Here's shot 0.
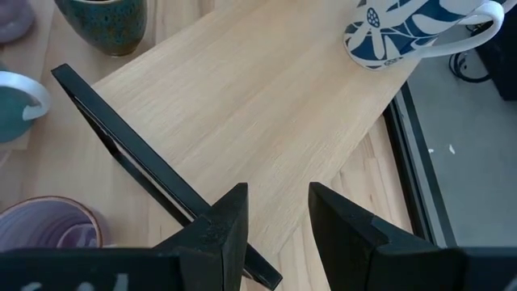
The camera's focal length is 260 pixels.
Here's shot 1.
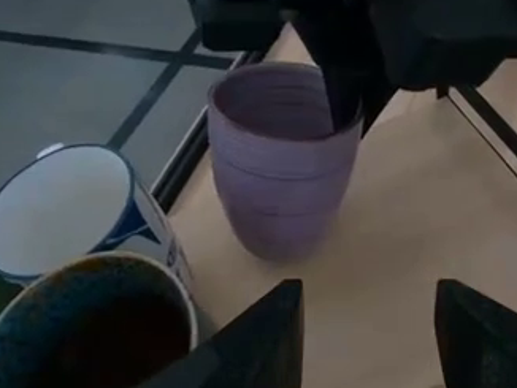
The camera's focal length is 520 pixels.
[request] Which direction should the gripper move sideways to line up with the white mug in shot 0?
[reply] right
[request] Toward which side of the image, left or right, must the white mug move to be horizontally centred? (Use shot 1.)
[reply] right
